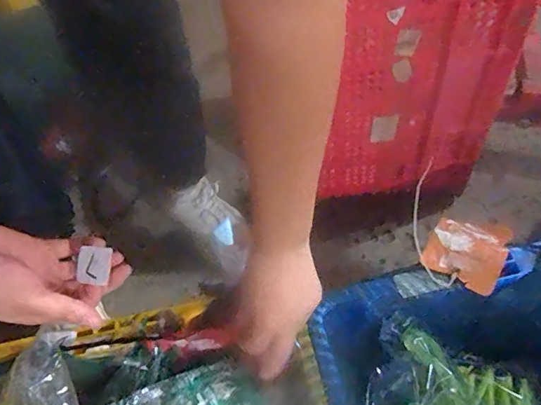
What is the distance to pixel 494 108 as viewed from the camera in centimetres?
70.6

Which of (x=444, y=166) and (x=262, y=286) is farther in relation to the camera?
(x=444, y=166)

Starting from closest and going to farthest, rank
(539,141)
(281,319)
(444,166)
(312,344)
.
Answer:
(281,319) < (312,344) < (444,166) < (539,141)

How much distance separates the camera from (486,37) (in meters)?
0.575

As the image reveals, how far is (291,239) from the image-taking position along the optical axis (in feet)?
1.256

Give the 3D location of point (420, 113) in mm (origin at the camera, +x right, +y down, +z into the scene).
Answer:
(233, -138, 687)

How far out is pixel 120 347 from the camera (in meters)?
0.463

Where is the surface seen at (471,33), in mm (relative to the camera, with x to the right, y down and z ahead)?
(257, -216, 565)

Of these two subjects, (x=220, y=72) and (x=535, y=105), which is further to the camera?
(x=535, y=105)

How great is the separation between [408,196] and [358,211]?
9.8cm

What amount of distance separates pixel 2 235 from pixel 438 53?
21.30 inches

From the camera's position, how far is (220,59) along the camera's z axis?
30.4 cm

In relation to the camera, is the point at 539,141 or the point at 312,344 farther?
the point at 539,141

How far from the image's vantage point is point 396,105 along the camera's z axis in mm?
672

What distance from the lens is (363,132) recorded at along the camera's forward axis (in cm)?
72.3

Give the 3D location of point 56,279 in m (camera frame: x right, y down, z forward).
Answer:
(-0.175, 0.063, 0.374)

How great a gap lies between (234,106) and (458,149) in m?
0.556

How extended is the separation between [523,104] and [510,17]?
1.083 feet

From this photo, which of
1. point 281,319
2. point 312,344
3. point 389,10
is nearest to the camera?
point 281,319

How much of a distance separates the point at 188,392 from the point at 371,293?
213mm

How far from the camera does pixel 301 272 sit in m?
0.393

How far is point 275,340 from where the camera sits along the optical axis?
0.386 meters
